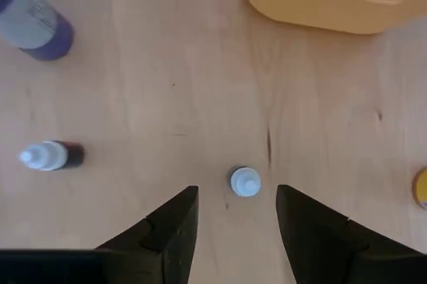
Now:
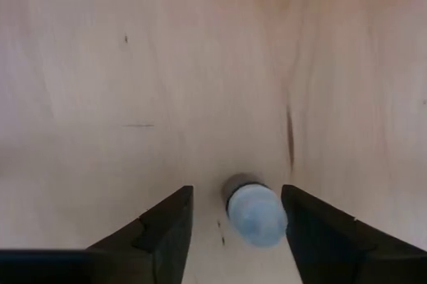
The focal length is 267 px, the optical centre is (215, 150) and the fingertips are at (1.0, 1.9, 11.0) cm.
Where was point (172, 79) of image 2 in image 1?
[199, 107]
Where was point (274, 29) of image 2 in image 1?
[261, 81]
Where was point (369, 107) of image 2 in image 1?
[317, 128]
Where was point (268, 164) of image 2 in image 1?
[255, 160]
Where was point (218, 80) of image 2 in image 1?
[227, 109]
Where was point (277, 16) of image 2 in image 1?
[263, 74]
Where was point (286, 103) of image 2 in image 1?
[267, 124]
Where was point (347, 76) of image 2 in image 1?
[304, 110]
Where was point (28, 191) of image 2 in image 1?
[113, 171]
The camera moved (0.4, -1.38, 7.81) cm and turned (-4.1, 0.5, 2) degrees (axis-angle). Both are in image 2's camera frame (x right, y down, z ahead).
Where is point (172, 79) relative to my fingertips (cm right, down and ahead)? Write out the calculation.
In image 1: (199, 107)
Lens distortion: small
Without the rotation = (199, 107) rotated by (4.1, -0.5, -2) degrees = (195, 88)
Parallax in x = 195 − 172 = 23 px
Pixels from centre = 195 − 215 = -20 px
Depth = (focal length × move right − pixels from centre × move ahead) ÷ parallax = (267 × 0.4 − (-20) × 7.81) ÷ 23 = (106.8 − (-156.2)) ÷ 23 = 263 ÷ 23 = 11.4 cm
Right of the camera = (x − centre x) × depth ÷ focal length = (172 − 215) × 11.4 ÷ 267 = -1.8 cm
Down from the camera = (y − centre y) × depth ÷ focal length = (79 − 150) × 11.4 ÷ 267 = -3.0 cm
From the fingertips = (right, down, depth) − fingertips = (-1.8, -3.0, 11.4) − (1.0, 1.9, 11.0) = (-2.8, -4.9, 0.4) cm
If I closed now, would that point be between the fingertips? no
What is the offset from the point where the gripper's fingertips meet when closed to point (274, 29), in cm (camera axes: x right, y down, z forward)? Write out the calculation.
In image 1: (261, 81)
Lens distortion: small
Without the rotation = (261, 81) rotated by (4.1, -0.5, -2) degrees = (257, 59)
Parallax in y = 59 − 29 = 30 px
Pixels from centre = 59 − 150 = -91 px
Depth = (focal length × move down − pixels from centre × move ahead) ÷ parallax = (267 × (-1.38) − (-91) × 7.81) ÷ 30 = (-368.46 − (-710.71)) ÷ 30 = 342.25 ÷ 30 = 11.4 cm
Right of the camera = (x − centre x) × depth ÷ focal length = (274 − 215) × 11.4 ÷ 267 = 2.5 cm
Down from the camera = (y − centre y) × depth ÷ focal length = (29 − 150) × 11.4 ÷ 267 = -5.2 cm
From the fingertips = (right, down, depth) − fingertips = (2.5, -5.2, 11.4) − (1.0, 1.9, 11.0) = (1.5, -7.1, 0.4) cm
If I closed now, would that point be between the fingertips? no
